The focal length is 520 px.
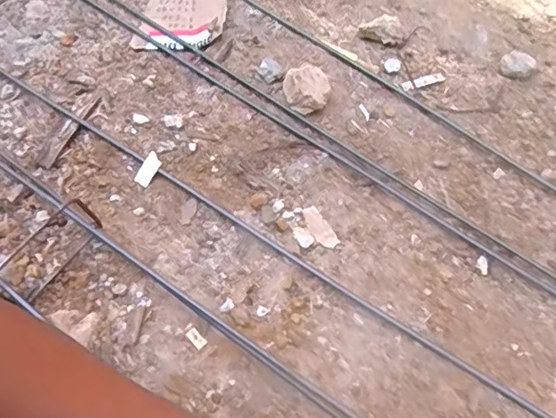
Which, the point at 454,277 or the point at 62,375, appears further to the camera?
the point at 454,277

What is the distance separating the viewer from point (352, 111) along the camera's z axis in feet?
2.133

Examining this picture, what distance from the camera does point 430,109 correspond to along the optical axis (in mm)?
658

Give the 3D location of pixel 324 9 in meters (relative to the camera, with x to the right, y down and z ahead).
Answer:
(0.067, -0.286, 0.746)

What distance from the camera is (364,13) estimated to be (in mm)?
739

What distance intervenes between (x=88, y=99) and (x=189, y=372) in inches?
14.83

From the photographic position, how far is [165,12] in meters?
0.738

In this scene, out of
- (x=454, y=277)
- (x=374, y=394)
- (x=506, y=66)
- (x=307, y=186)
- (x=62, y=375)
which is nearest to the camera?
(x=62, y=375)

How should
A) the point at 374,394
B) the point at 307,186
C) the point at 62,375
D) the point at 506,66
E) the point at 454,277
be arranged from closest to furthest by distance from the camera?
the point at 62,375 < the point at 374,394 < the point at 454,277 < the point at 307,186 < the point at 506,66

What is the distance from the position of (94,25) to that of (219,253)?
40.8cm

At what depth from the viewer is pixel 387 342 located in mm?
500

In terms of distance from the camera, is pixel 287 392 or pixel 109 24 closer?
pixel 287 392

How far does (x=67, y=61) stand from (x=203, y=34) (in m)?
0.185

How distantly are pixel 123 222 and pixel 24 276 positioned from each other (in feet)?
0.376

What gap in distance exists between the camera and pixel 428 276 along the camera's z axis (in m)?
0.538

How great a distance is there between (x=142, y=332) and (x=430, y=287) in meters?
0.291

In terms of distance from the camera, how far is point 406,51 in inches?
27.58

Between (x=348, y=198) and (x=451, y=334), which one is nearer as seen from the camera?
(x=451, y=334)

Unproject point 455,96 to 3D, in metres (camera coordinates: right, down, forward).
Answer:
(0.228, -0.144, 0.669)

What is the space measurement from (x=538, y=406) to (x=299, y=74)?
435 mm

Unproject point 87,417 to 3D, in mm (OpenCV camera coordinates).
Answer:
(-96, 105, 263)

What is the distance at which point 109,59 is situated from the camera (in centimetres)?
70.4

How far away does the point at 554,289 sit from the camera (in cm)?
52.8
